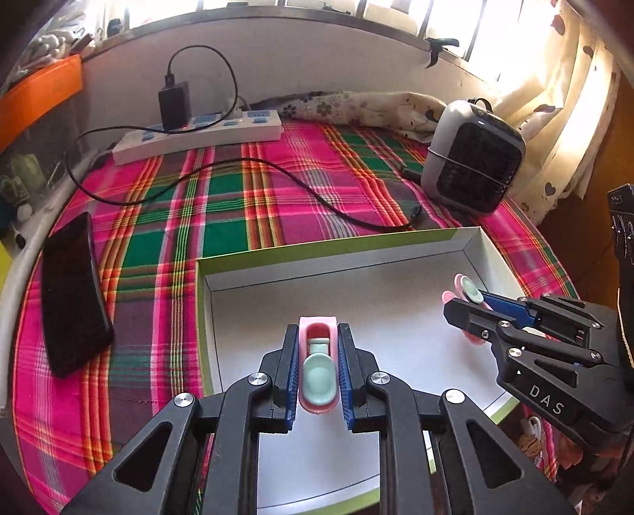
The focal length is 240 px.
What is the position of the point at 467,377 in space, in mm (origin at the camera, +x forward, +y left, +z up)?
(143, -112, -80)

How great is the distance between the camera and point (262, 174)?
0.25 metres

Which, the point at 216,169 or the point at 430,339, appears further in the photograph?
the point at 216,169

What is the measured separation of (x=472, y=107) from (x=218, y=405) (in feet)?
1.02

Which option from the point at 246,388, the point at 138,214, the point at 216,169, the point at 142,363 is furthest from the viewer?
the point at 216,169

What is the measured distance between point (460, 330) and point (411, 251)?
2.99 inches

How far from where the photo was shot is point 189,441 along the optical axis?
0.160 ft

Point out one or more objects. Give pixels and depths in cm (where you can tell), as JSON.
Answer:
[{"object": "black charger", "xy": [174, 105], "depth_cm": 23.1}, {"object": "white power strip", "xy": [198, 135], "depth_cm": 26.2}, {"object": "shallow open box", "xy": [396, 262], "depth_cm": 19.3}, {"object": "black cable", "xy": [315, 194]}, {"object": "black phone", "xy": [73, 293]}]

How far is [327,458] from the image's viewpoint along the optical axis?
0.346 feet

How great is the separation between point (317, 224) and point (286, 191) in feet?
0.18

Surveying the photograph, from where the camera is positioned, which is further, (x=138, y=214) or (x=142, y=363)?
(x=138, y=214)

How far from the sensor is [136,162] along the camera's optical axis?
9.77 inches

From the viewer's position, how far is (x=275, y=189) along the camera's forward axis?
0.763 ft

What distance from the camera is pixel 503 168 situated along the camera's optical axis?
0.20 meters

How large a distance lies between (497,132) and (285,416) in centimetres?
30.0

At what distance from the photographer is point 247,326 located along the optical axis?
0.15 m

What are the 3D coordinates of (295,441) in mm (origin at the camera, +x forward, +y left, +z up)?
(110, 12, -94)

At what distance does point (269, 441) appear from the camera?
0.11 metres
